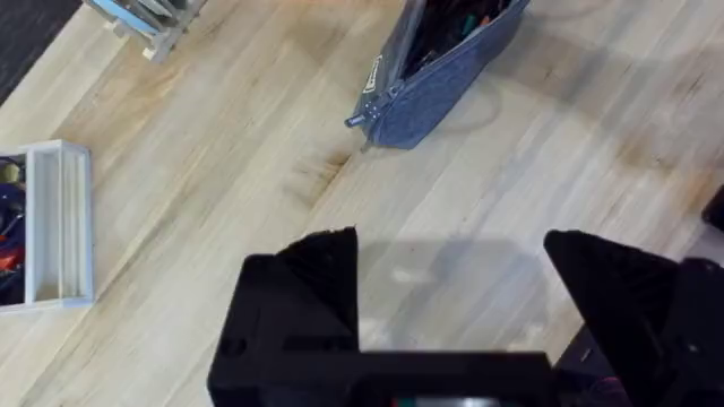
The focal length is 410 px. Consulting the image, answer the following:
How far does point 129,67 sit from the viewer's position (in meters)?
0.503

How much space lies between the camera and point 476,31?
379 mm

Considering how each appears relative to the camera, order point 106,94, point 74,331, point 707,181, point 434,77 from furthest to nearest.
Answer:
point 106,94, point 74,331, point 707,181, point 434,77

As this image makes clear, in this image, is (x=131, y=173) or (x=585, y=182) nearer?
(x=585, y=182)

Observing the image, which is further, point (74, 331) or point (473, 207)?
point (74, 331)

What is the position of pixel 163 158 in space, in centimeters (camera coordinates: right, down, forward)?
(-22.8, -5.7, 48.0)

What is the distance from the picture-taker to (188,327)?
448mm

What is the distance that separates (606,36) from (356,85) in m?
0.269

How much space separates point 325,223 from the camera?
0.445m

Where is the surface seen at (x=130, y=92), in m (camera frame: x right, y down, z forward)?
(-0.276, -0.140, 0.498)

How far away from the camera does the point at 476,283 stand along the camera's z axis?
0.417 meters

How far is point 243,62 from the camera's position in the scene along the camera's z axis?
48.5 centimetres

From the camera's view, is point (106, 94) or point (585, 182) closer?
point (585, 182)

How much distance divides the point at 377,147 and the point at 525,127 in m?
0.157

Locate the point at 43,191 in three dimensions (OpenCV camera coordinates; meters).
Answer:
(-0.349, -0.018, 0.456)

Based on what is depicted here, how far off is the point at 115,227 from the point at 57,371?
0.170 metres

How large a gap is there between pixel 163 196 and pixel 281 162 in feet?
0.469

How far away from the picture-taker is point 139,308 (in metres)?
0.458

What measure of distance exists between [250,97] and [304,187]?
12.6 cm

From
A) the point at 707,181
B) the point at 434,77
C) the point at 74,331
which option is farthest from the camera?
the point at 74,331

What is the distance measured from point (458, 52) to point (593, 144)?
17.2 centimetres

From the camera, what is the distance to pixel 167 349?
447 mm

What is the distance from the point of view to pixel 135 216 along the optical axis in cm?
47.5
